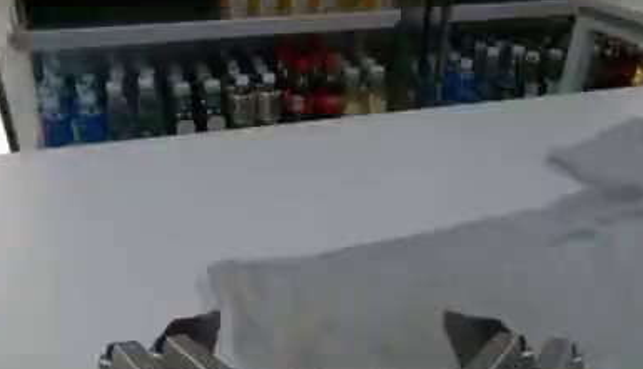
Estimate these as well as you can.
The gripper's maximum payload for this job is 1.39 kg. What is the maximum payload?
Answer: 1.39 kg
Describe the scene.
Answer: A piece of grey cloth, possibly a garment, lies on a plain pale tabletop, with two gripper fingers at the bottom edge of the view. Behind the table are shelves lined with rows of bottled drinks.
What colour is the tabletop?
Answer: White or light grey
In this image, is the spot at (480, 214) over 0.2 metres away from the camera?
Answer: Yes
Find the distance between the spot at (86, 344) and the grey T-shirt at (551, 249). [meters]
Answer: 0.33 metres
